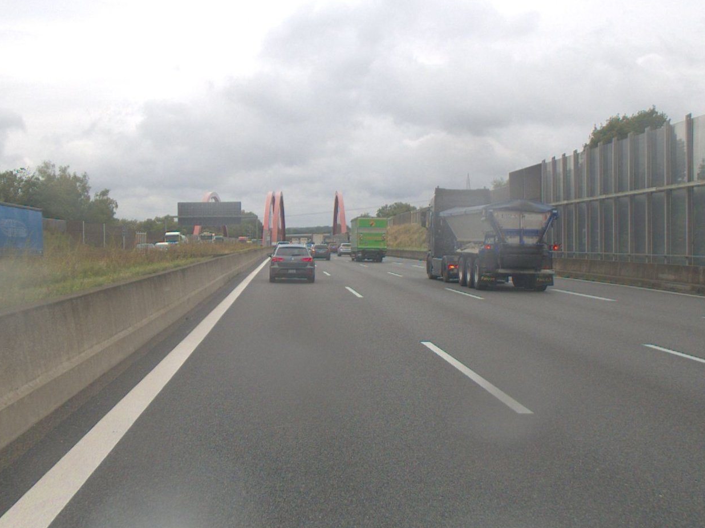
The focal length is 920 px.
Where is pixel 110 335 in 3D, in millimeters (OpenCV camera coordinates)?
(-2971, 843, 11201)

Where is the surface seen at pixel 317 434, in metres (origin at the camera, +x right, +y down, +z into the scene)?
(-0.28, 1.30, 7.37)

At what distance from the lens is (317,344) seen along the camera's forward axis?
1371 centimetres

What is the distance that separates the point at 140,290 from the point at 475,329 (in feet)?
19.6

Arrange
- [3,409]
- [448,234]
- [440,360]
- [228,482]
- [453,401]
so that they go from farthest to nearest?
[448,234], [440,360], [453,401], [3,409], [228,482]

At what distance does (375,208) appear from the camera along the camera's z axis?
7888cm

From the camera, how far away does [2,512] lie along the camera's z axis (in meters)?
5.20

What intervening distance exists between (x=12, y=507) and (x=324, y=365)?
6516 millimetres

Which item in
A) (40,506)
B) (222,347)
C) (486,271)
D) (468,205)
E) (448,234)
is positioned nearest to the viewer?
(40,506)

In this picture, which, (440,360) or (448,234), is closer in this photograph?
(440,360)

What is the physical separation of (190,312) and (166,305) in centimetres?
302

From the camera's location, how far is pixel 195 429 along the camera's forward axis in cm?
750

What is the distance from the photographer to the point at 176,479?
5.98m

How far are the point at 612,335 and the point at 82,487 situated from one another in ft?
38.8

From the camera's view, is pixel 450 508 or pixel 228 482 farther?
pixel 228 482

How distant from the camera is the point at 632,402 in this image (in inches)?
359

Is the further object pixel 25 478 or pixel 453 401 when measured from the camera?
pixel 453 401

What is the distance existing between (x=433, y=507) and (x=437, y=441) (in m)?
1.87

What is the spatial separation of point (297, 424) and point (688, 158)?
32.3 meters

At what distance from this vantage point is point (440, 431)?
7.54 m

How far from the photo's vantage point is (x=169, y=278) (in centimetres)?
1752

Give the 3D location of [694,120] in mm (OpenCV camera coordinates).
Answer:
(13386, -5382, 36693)

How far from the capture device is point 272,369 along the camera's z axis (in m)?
11.0
